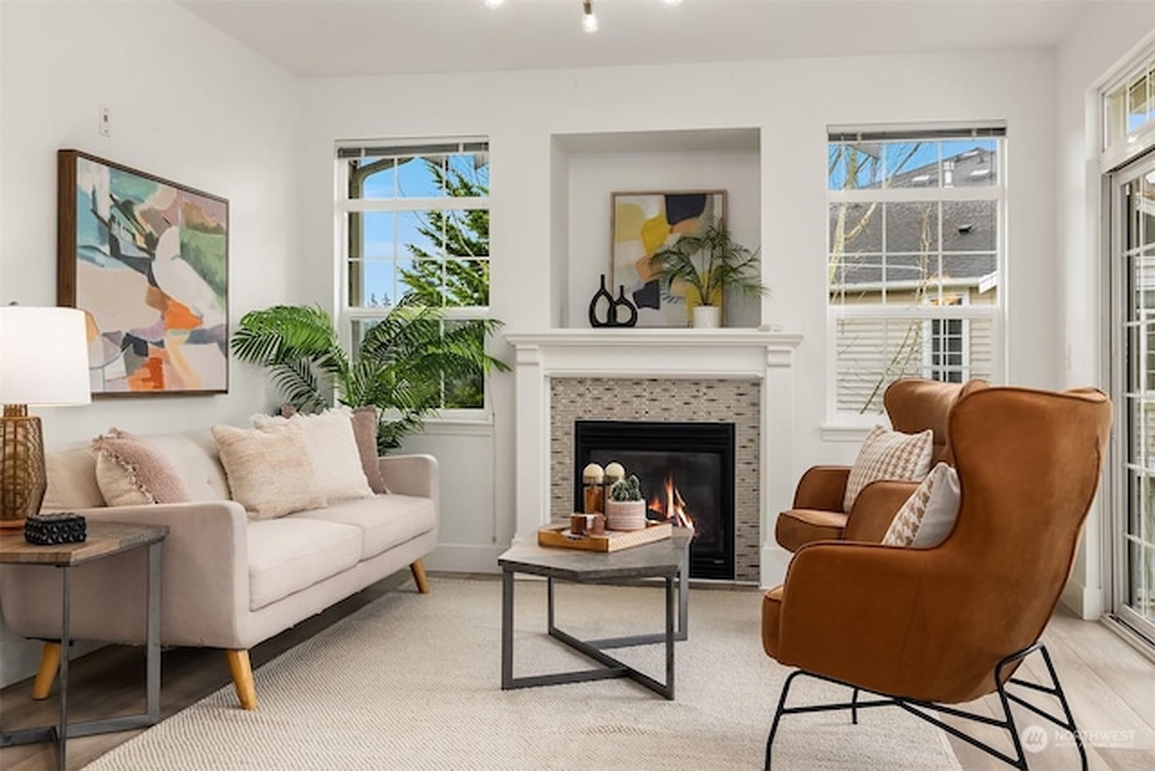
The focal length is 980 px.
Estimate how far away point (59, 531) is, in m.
2.77
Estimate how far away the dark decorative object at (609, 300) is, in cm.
541.0
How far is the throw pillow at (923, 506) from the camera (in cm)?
239.6
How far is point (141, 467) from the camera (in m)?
3.27
